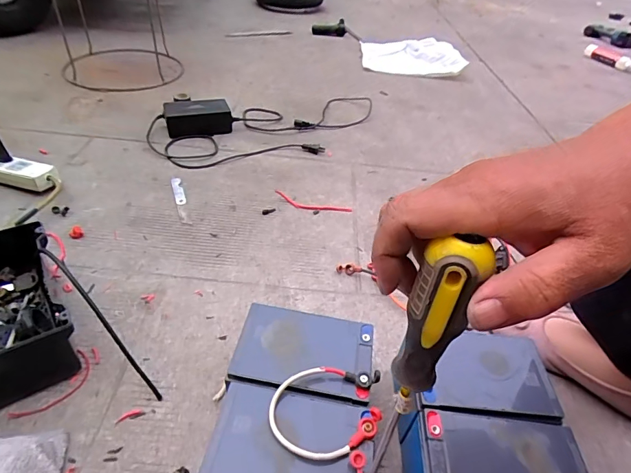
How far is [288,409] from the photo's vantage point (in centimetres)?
39.0

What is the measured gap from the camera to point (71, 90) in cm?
110.4

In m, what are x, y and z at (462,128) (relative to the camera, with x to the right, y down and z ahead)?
(0.408, -0.301, 1.107)

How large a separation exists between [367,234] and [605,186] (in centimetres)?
56.0

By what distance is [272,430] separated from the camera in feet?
1.213

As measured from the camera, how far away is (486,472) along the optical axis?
36.1cm

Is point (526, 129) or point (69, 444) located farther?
point (526, 129)

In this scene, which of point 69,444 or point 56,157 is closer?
point 69,444

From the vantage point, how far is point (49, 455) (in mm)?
402

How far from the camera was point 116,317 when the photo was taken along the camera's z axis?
563 mm

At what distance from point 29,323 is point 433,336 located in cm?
50.2

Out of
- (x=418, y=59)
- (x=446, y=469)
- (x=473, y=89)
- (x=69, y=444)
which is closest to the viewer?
(x=446, y=469)

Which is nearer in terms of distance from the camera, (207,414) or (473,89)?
(207,414)

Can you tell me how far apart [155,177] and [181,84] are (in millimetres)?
554

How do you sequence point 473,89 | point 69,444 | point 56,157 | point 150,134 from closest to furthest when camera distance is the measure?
point 69,444, point 56,157, point 150,134, point 473,89

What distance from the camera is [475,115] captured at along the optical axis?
116.9 cm

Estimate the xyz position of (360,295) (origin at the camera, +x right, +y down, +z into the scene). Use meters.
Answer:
(0.071, 0.093, 0.632)

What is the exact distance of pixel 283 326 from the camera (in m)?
0.462

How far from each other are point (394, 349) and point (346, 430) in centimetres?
19.8

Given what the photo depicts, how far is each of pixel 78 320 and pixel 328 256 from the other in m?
0.388

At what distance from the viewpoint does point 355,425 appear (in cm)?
38.5

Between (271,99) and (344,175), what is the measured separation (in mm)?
407

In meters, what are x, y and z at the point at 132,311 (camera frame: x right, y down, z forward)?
(-0.265, 0.108, 0.576)
